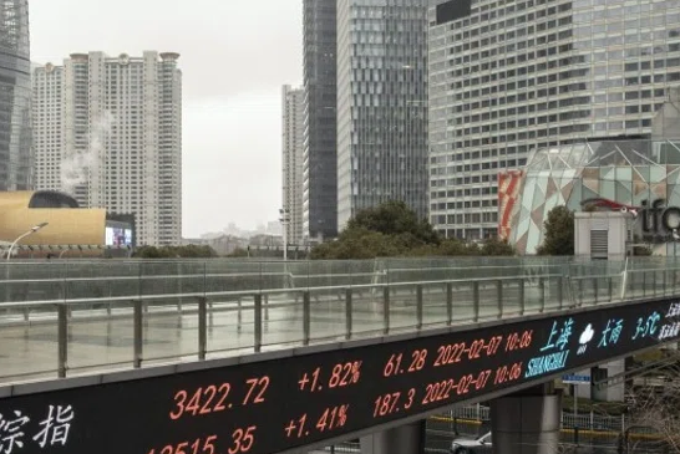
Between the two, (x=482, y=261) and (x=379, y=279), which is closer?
(x=379, y=279)

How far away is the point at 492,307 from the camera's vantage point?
60.5ft

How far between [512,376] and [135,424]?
33.4 ft

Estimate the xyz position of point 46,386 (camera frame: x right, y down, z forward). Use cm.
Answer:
(-279, 152, 931)

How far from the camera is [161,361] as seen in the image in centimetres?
1111

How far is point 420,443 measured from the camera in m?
22.9

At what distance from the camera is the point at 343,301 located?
1428 cm

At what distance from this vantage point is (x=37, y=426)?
933 cm

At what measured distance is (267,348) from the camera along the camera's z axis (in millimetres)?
12800

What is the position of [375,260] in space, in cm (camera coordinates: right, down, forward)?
(101, 95, 2772)

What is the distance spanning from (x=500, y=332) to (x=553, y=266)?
12.7 meters

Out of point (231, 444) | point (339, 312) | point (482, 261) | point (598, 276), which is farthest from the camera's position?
point (482, 261)

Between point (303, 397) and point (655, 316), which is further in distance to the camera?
point (655, 316)

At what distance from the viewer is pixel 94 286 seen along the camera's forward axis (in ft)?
43.6

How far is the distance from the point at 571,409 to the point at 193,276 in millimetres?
29090

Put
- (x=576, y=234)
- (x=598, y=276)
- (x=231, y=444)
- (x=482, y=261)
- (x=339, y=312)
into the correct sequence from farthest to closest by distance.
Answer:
(x=576, y=234), (x=482, y=261), (x=598, y=276), (x=339, y=312), (x=231, y=444)

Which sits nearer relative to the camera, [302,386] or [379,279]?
[302,386]

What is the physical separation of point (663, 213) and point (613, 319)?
167ft

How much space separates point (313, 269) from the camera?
78.5 ft

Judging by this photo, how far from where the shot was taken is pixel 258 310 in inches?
497

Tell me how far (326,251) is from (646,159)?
26.3 m

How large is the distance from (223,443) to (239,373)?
838mm

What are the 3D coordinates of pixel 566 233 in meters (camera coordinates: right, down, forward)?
(16.20, 0.44, 69.78)
